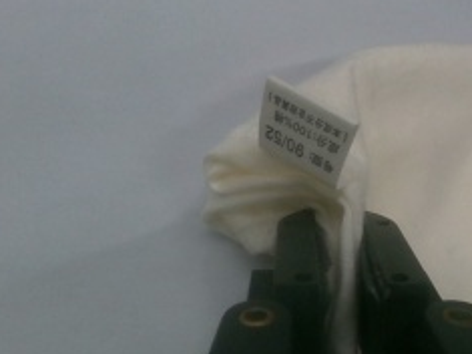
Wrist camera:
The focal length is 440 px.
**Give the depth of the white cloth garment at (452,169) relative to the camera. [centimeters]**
That's 11.9 cm.

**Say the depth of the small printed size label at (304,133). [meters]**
About 0.086 m from the camera.

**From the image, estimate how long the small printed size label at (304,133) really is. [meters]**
It comes to about 0.019 m.

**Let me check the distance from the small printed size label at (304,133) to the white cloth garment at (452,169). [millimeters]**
Best guess: 53 mm.

